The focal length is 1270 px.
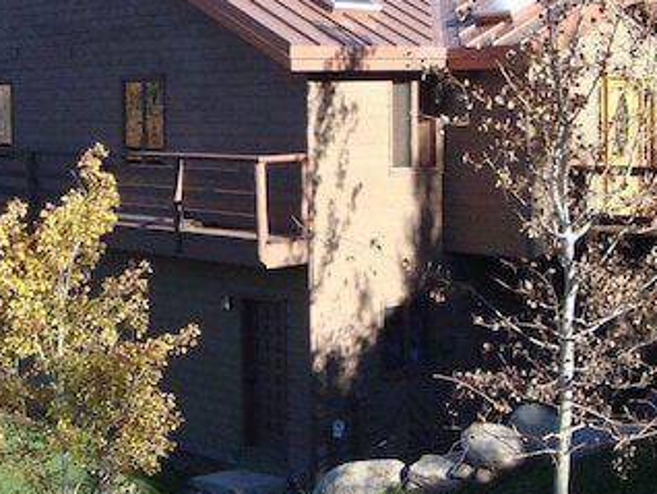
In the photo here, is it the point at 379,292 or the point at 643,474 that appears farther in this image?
the point at 379,292

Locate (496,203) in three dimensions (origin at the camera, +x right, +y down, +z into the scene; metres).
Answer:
(2.18, -0.56, 16.43)

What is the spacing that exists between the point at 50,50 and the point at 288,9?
5230mm

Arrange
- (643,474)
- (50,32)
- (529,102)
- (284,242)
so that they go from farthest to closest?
(50,32) → (284,242) → (643,474) → (529,102)

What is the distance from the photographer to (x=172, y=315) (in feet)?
56.7

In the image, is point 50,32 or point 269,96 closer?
point 269,96

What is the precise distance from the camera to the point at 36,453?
10.3 meters

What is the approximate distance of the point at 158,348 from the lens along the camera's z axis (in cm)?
1037

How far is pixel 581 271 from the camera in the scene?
968cm

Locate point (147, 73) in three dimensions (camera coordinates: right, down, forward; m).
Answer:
(-2.48, -2.39, 17.41)

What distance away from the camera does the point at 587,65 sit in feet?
31.7

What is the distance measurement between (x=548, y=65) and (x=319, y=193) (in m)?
6.28

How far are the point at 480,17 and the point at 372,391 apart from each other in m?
5.10

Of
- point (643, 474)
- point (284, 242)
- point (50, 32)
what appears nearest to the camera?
point (643, 474)

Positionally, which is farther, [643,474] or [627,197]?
[643,474]

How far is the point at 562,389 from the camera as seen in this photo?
961cm

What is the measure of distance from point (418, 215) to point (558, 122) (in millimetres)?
7229

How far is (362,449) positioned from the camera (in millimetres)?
16140

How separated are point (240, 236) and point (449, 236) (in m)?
3.33

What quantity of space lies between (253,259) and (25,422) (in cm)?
488

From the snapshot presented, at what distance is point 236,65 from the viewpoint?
52.8 ft

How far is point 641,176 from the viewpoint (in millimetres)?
14109

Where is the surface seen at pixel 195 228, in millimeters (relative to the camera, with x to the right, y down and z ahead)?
(-1639, -233, 15711)
